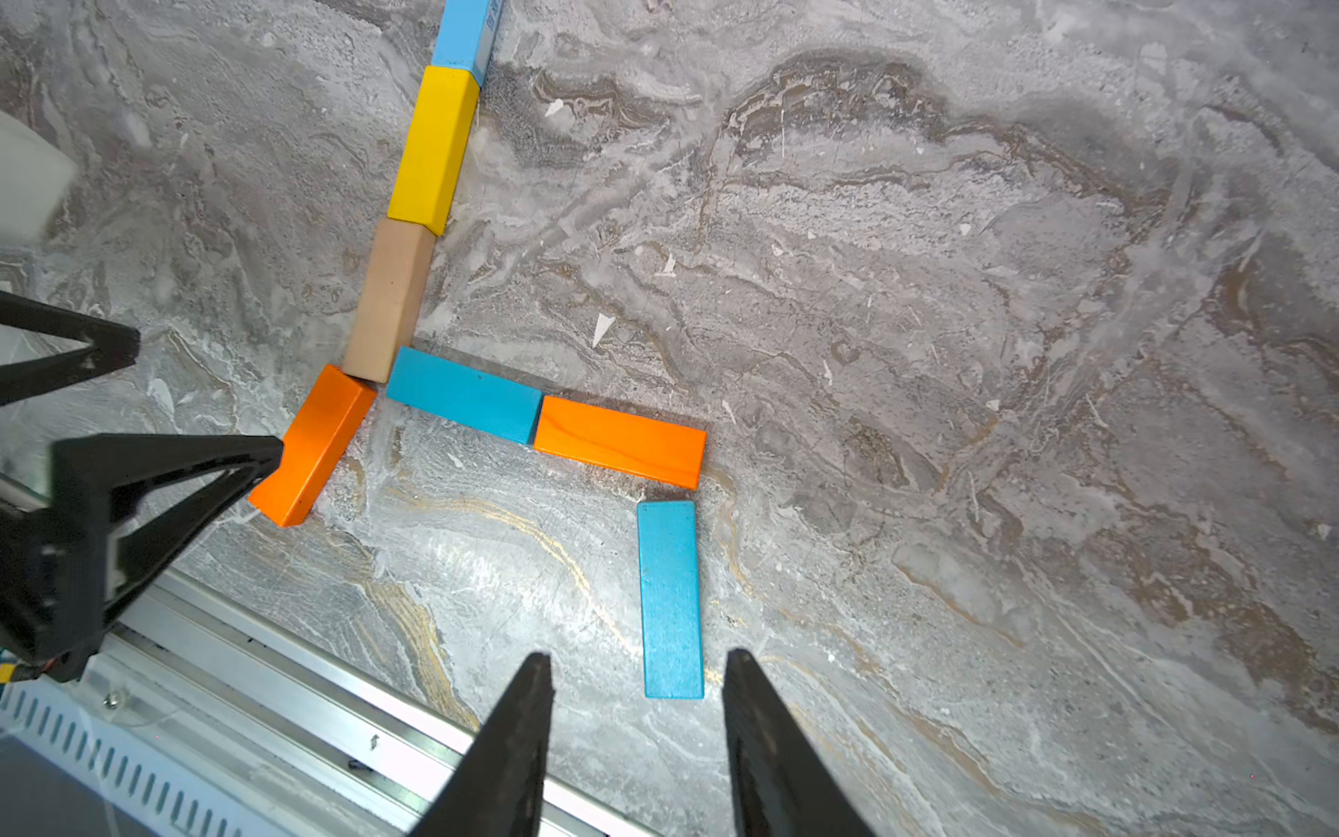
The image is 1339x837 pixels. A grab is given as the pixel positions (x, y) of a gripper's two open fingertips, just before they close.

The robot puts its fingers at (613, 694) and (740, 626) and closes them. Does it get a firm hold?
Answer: Yes

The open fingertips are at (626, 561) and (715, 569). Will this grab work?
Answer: Yes

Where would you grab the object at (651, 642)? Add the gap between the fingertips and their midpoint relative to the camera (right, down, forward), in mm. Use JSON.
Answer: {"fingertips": [[625, 593], [721, 594]], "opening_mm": 51, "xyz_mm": [16, 89, 247]}

